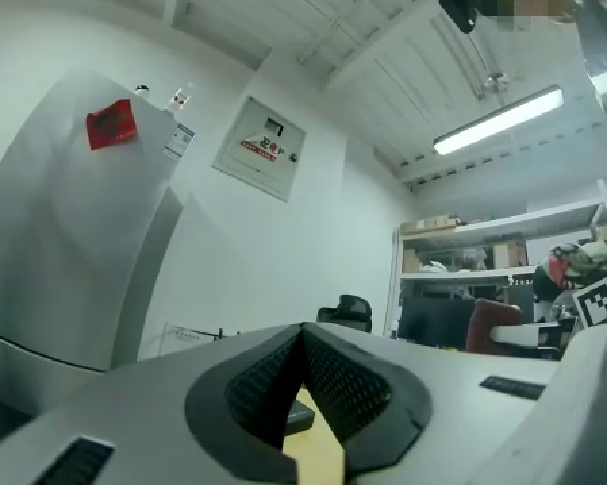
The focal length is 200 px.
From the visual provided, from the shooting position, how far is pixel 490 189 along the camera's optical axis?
6.311 feet

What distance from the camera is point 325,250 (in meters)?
1.323

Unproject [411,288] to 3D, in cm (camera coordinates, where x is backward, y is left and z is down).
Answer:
(-219.9, -124.4, 55.2)

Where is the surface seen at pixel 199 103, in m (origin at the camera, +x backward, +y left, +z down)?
(-1.091, 0.707, -0.921)

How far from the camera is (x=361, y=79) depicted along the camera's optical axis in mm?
1457

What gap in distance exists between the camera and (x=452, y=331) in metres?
1.275

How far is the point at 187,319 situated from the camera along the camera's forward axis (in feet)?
2.738

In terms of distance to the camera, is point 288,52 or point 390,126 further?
point 390,126

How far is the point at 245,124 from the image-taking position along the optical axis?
1.062 metres

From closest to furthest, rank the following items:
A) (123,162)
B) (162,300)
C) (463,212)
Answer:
(123,162) < (162,300) < (463,212)

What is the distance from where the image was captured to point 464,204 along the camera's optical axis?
2267 millimetres

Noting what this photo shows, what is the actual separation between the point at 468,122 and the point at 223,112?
7.765 feet

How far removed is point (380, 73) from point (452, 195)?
1863mm

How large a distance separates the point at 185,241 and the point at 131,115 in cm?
56.5

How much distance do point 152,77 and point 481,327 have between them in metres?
1.872

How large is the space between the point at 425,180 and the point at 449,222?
1318mm

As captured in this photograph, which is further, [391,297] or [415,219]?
[415,219]

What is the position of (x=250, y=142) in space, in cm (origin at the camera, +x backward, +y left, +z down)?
(-107.6, 30.9, -57.9)

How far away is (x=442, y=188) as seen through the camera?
2.473 m

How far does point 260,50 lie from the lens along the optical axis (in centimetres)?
131.6

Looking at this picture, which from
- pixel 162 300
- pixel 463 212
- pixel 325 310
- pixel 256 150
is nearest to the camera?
pixel 162 300

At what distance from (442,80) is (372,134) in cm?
95.7

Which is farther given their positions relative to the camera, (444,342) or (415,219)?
(415,219)
